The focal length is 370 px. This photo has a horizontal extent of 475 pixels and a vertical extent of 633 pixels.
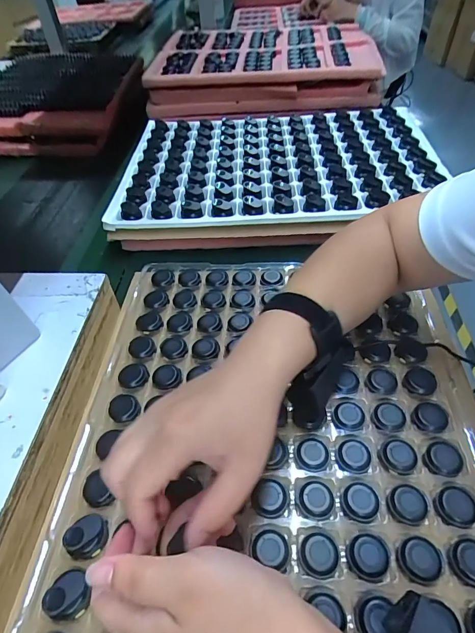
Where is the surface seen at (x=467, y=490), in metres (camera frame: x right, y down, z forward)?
(0.184, 0.139, 0.295)

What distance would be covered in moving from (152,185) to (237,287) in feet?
0.846

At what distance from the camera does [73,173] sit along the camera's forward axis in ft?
2.707

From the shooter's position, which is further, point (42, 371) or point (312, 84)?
point (312, 84)

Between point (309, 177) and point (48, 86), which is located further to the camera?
point (48, 86)

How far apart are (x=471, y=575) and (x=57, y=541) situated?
1.016 ft

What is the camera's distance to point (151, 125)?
70.9 cm

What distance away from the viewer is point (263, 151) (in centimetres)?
63.1

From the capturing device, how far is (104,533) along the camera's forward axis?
298 mm

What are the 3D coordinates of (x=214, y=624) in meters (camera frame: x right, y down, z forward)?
(-0.011, 0.154, 0.184)

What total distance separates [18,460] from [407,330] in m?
0.388

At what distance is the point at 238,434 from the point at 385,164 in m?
0.514

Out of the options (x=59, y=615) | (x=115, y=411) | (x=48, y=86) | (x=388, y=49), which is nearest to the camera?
(x=59, y=615)

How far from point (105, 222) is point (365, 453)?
43.6 centimetres

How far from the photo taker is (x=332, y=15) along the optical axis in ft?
3.765

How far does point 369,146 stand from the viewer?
0.614 m

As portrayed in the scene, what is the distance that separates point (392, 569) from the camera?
10.59 inches

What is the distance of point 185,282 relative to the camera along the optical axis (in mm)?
483

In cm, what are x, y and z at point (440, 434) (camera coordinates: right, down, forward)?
(17.9, 10.4, 32.6)

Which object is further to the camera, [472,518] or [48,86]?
[48,86]

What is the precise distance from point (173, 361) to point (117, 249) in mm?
236

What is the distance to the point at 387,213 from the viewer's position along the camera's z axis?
35.3 centimetres

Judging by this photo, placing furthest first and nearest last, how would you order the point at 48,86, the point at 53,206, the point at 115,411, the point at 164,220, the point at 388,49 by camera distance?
the point at 388,49 > the point at 48,86 > the point at 53,206 > the point at 164,220 > the point at 115,411
